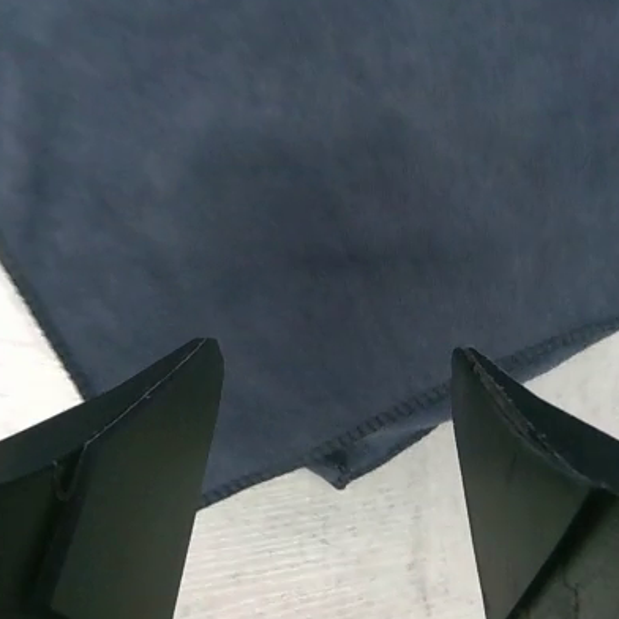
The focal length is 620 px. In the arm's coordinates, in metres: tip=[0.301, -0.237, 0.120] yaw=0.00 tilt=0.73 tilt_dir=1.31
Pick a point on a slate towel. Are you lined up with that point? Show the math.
Slate towel: at (341, 138)
Spot straight below the gripper: (288, 283)
Offset right in the picture: about 0.021 m
Offset up in the picture: about 0.056 m
Picture right, in the arm's axes = (cos(yaw), sin(yaw)) = (cos(0.00), sin(0.00)) = (1.000, 0.000)
Picture up, in the arm's axes = (-sin(yaw), cos(yaw)) = (0.000, 1.000)
Move = offset right * picture right + offset up * picture up = 0.021 * (1.000, 0.000) + 0.056 * (0.000, 1.000) = (0.021, 0.056) m
Goal = tip + move = (0.301, -0.237) + (0.021, 0.056) = (0.322, -0.181) m
Length of the move = sqrt(0.021^2 + 0.056^2) = 0.060 m
Lined up (within 0.02 m)? 0.060 >= 0.02, so no
